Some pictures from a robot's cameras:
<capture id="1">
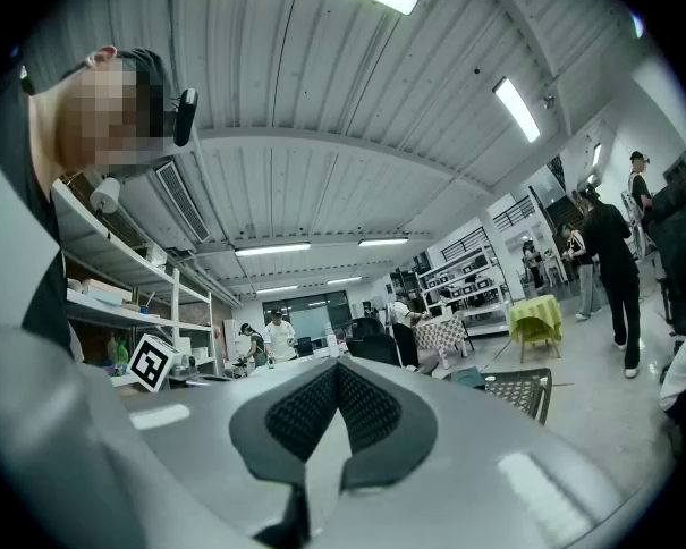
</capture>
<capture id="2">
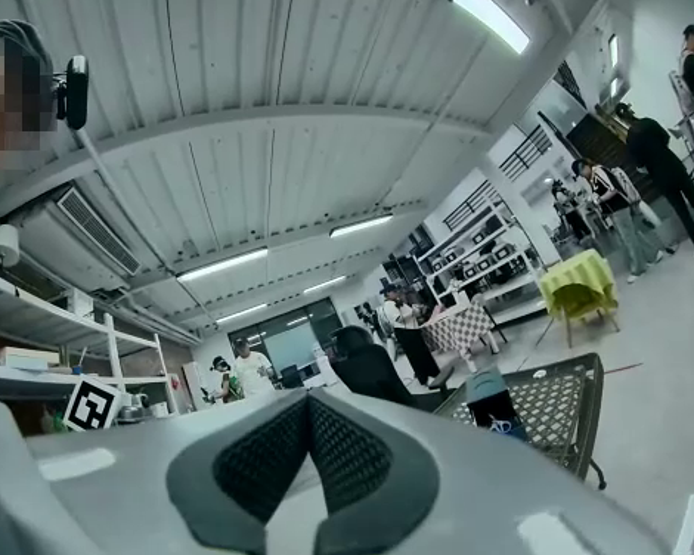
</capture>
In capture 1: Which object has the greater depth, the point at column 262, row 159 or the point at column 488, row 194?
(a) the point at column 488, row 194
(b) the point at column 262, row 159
a
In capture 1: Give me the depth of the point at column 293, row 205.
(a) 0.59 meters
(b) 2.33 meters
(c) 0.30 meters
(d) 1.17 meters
b
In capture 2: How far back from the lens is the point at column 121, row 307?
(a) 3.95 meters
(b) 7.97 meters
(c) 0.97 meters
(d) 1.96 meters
d
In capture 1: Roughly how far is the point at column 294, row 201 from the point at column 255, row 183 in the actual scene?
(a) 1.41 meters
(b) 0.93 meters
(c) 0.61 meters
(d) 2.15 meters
c
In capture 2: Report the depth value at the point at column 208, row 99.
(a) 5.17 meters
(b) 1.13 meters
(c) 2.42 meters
b
